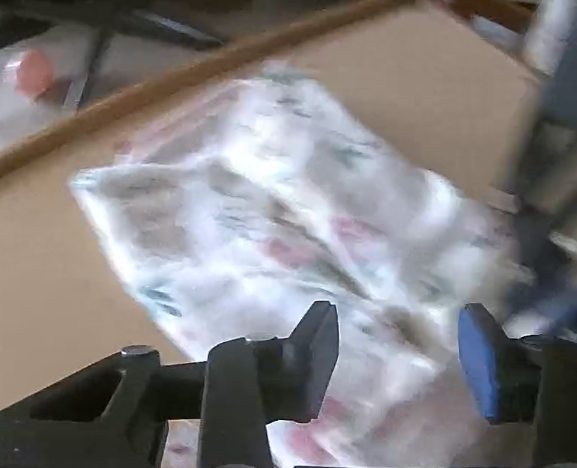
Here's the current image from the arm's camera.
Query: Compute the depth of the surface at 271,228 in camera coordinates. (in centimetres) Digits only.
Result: 28
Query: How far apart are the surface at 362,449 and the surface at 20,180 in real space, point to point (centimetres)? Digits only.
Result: 26
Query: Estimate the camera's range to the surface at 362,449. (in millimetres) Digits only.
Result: 214
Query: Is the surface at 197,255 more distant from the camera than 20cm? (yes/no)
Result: yes
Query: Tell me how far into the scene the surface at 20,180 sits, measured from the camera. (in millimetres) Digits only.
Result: 327
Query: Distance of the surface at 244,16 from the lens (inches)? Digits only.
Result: 48
